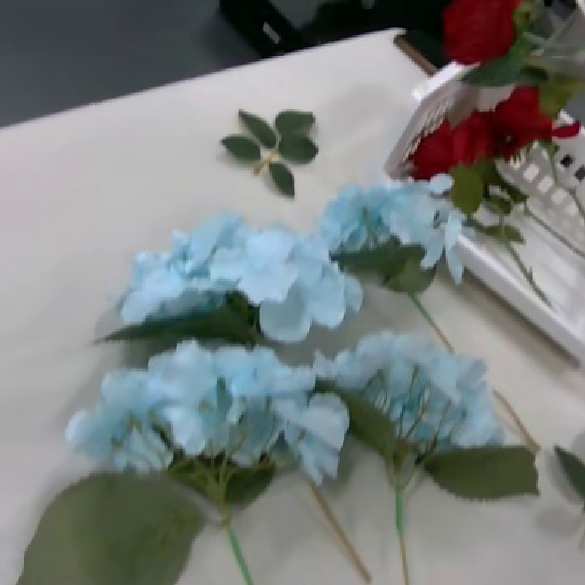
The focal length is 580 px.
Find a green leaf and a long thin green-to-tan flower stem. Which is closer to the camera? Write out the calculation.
Green leaf: pixel (124, 544), depth ≈ 34.7 cm
Long thin green-to-tan flower stem: pixel (232, 538), depth ≈ 38.5 cm
Compare the depths: 34.7 < 38.5
Closer to the camera: green leaf
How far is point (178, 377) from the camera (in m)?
0.339
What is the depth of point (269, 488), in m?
0.419
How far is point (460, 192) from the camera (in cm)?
66.5
